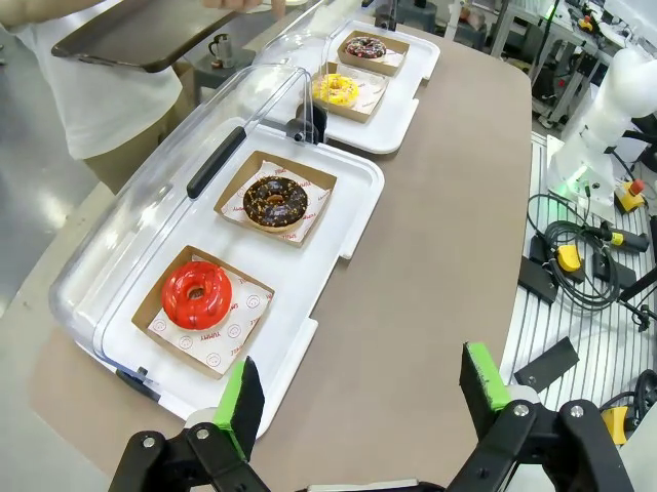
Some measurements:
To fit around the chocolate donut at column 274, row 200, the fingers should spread 9.1 centimeters.
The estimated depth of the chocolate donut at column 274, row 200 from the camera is 53.0 centimeters.
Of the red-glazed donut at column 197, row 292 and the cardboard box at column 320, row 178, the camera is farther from the cardboard box.
